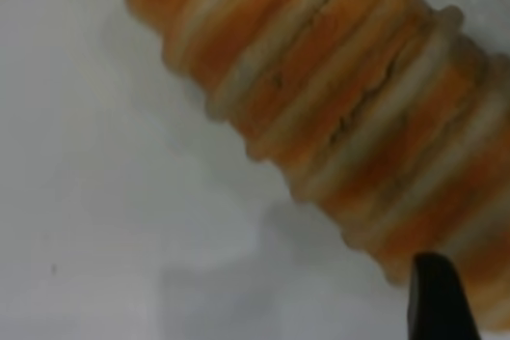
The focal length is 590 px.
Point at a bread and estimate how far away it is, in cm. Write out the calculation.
Position in the image: (366, 125)
Edge pixels: (295, 198), (461, 15)
Apparent size = √((461 − 295)² + (198 − 15)²) = 247 px
Physical size ≈ 6.7 cm
Depth = focal length × physical size / apparent size = 590 × 6.7 / 247 = 16.0 cm
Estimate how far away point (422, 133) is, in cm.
14.8
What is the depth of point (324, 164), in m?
0.152
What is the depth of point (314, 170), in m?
0.153
